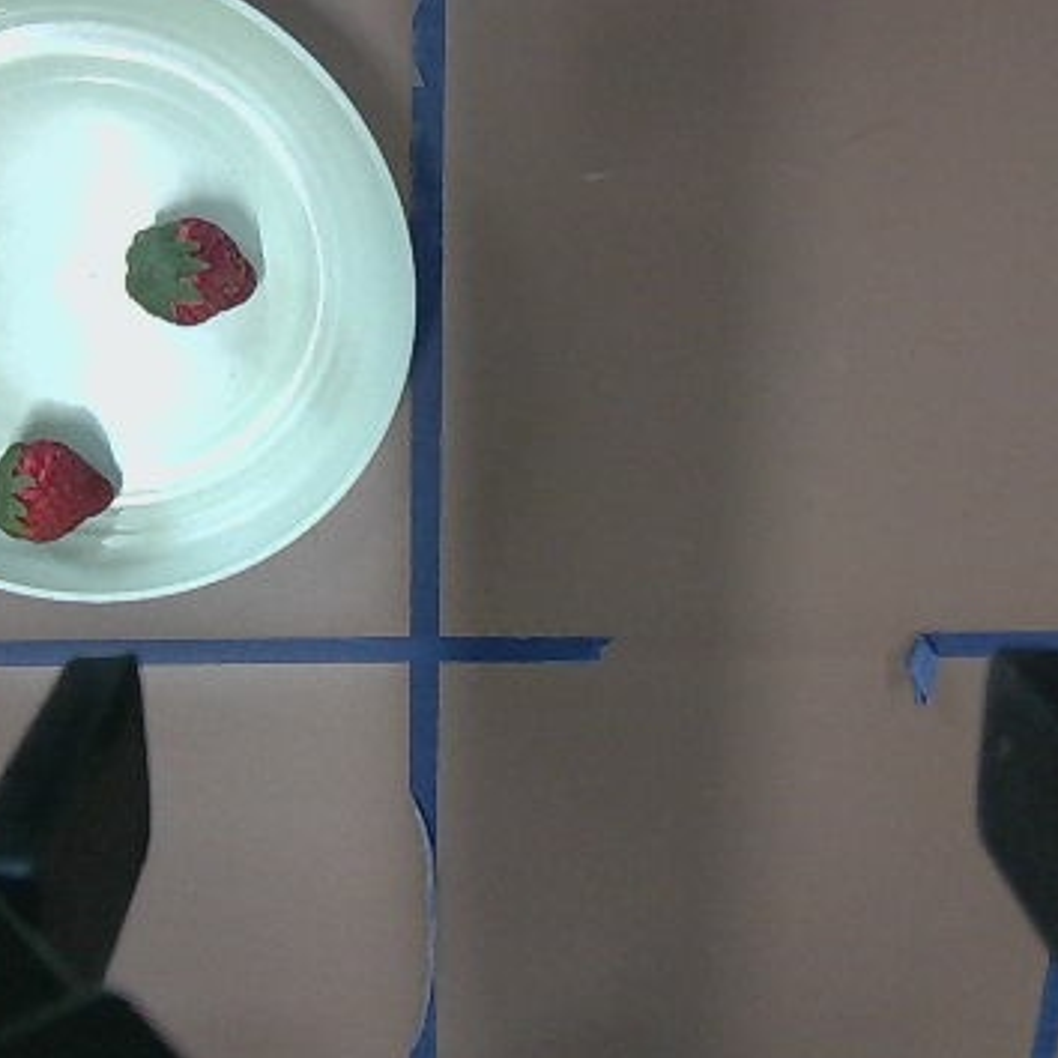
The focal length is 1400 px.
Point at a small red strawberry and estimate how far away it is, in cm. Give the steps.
Location: (186, 273)
Edges: (131, 297), (235, 245)
Size in pixels = √((235 − 131)² + (297 − 245)²) = 116 px
Actual size ≈ 3.3 cm
Distance from the camera = focal length × actual size ÷ size in pixels = 1400 × 3.3 ÷ 116 = 39.8 cm
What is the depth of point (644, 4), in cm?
40.8
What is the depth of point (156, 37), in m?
0.40
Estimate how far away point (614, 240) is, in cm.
43.1
